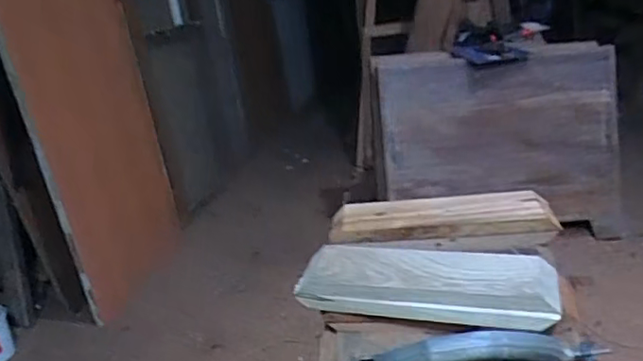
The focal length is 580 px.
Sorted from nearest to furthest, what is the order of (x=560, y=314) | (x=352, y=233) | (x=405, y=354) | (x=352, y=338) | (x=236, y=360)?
(x=405, y=354)
(x=560, y=314)
(x=352, y=338)
(x=352, y=233)
(x=236, y=360)

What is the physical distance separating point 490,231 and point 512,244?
0.044m

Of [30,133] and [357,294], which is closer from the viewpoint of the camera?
[357,294]

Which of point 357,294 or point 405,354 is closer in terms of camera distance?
point 405,354

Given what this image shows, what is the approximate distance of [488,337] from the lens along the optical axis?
23.09 inches

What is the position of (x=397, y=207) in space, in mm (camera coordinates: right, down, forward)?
(142, 50, 1086)

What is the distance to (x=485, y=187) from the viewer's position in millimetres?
2843

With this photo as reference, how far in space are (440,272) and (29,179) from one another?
2.164 m

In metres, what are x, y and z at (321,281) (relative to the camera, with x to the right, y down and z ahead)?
(0.001, 0.163, 0.944)

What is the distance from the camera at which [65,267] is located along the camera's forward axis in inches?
103.63

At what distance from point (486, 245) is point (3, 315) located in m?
2.340

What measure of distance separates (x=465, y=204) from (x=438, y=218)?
0.069 metres

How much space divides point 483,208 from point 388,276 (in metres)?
0.244

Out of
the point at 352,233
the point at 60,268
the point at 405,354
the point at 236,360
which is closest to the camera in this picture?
the point at 405,354

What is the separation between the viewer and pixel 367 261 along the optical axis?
964mm

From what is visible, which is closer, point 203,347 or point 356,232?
point 356,232

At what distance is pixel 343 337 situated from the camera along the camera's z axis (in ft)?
3.157

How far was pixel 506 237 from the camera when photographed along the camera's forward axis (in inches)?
39.79

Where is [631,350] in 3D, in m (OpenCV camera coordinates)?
(1.066, 0.584, 2.006)

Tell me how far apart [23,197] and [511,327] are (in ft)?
7.568

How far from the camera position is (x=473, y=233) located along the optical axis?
40.05 inches

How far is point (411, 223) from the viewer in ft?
3.427

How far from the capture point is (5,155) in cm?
249.5
